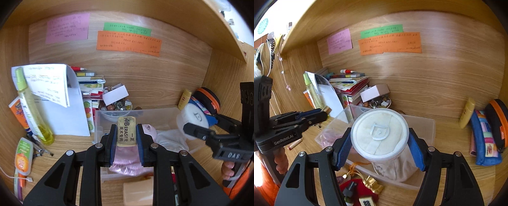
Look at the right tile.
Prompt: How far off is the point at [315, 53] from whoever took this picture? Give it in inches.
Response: 14.5 inches from the camera.

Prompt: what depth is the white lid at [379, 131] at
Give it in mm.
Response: I'd say 103 millimeters.

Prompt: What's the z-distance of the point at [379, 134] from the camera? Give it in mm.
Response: 101 millimeters, roughly.

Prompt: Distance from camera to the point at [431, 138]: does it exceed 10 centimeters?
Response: Yes

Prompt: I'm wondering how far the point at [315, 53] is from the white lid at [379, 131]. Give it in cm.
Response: They're about 50.8 centimeters apart.

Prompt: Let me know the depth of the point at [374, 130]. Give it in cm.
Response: 10.4 centimeters, roughly.

